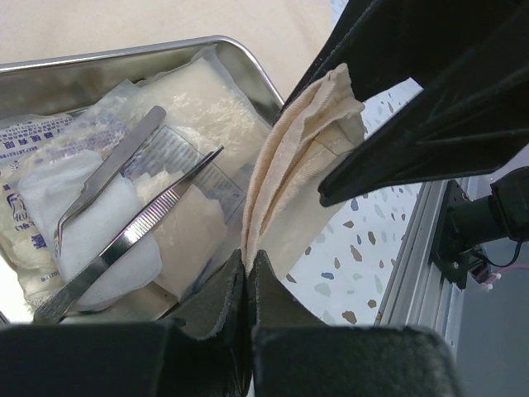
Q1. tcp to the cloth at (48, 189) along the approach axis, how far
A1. 30 mm

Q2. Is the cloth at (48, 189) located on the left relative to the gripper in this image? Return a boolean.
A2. True

